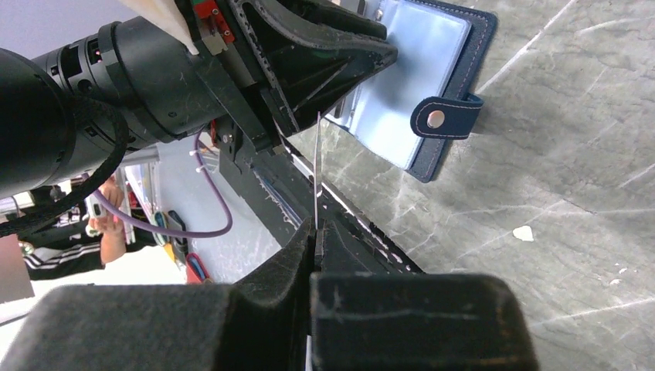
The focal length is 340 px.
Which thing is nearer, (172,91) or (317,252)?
(317,252)

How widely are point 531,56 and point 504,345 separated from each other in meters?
0.175

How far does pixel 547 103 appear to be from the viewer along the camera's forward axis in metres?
0.163

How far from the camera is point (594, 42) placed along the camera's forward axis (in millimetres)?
145

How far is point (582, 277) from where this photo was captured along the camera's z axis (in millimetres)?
167

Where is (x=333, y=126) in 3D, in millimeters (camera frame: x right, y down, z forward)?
(0, -49, 287)

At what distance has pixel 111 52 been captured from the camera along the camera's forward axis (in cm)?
14.1

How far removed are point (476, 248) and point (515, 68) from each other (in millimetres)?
107

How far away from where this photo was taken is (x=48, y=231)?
1.237 m

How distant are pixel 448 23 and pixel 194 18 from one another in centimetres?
12.9

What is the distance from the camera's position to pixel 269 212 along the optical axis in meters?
0.397

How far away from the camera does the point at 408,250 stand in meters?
0.252

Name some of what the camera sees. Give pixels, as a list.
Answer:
- held card (317, 170)

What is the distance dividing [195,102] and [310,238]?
90 millimetres

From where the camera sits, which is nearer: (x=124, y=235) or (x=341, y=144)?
(x=341, y=144)

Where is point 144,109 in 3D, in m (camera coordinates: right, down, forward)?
(-0.085, -0.034, 0.151)

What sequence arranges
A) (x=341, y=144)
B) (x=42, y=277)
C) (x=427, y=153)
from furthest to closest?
(x=42, y=277), (x=341, y=144), (x=427, y=153)

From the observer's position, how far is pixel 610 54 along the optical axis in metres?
0.141
